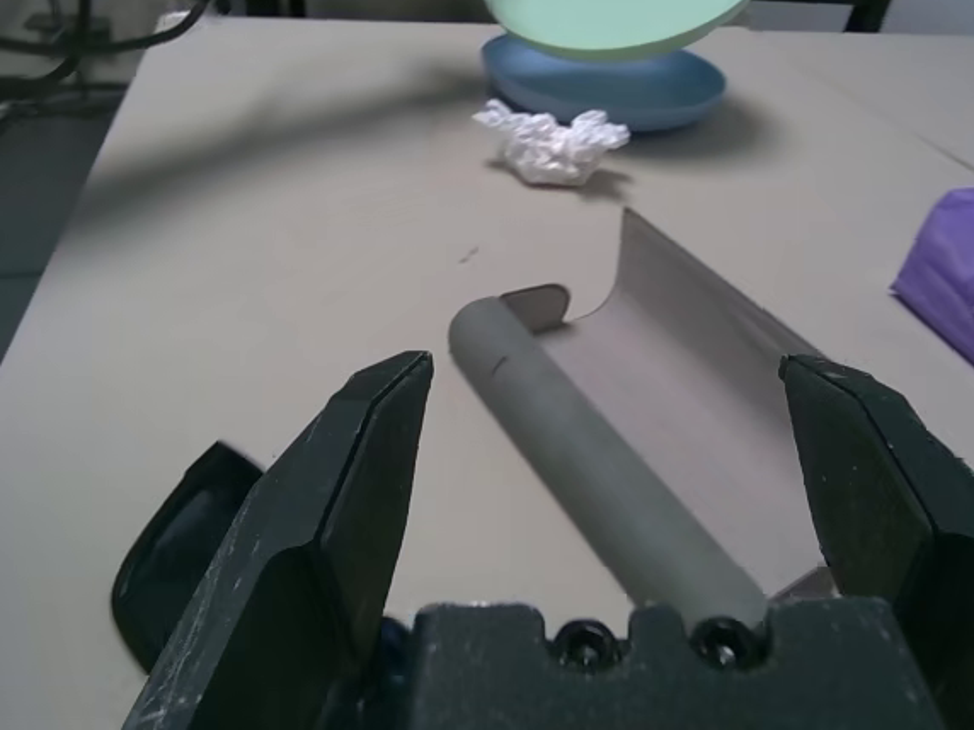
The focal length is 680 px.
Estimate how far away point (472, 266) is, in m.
0.328
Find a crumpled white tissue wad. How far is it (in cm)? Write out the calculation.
Pixel: (549, 140)
Endpoints: (546, 184), (552, 116)
Span in the image = √((552 − 546)² + (184 − 116)²) = 68 px
Physical span ≈ 4.0 cm
Distance from the camera = focal length × physical span / span in the image = 680 × 4.0 / 68 = 40.0 cm
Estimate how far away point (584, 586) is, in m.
0.202
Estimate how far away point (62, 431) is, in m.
0.222
